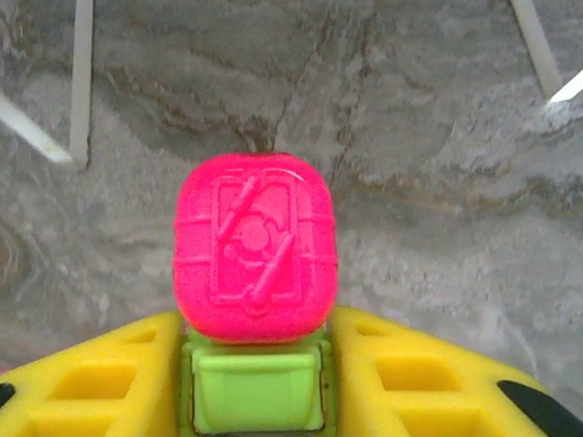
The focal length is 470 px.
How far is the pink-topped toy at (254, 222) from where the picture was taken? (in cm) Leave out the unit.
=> 7.0
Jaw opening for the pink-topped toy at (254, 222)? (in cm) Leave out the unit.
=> 2.4
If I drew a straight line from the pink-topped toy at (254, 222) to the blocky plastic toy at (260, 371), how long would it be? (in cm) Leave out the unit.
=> 2.2
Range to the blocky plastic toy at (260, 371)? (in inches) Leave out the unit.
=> 2.7
